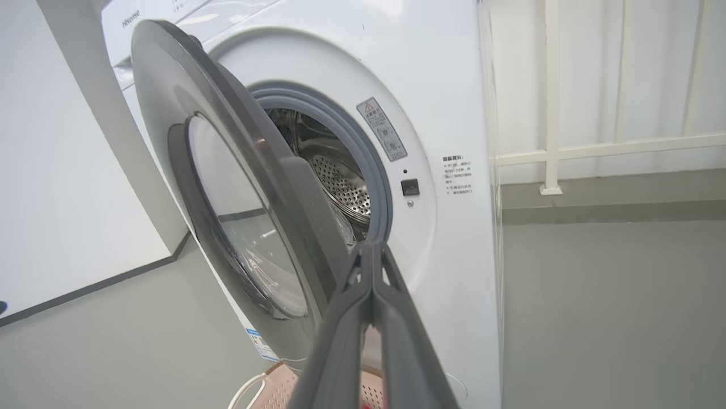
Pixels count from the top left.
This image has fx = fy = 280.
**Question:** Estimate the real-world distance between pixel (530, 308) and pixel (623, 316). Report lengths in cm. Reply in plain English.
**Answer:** The distance is about 18.1 centimetres.

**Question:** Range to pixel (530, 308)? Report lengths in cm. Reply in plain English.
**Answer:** Looks like 65.7 centimetres.

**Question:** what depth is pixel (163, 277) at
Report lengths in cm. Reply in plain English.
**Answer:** 132.5 centimetres, roughly.

